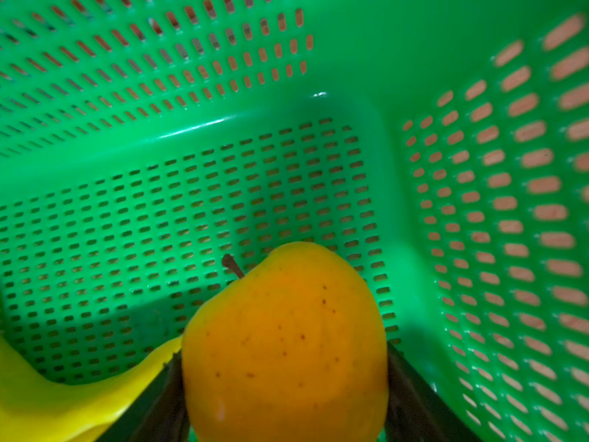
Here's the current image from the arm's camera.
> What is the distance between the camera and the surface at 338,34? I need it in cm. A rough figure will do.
10 cm
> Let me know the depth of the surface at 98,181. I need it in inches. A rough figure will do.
6 in
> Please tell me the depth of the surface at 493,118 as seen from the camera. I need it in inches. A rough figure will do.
3 in
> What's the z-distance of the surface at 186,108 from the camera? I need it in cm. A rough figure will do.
13 cm
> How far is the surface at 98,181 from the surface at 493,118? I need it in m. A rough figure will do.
0.20 m
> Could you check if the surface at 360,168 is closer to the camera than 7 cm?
nope
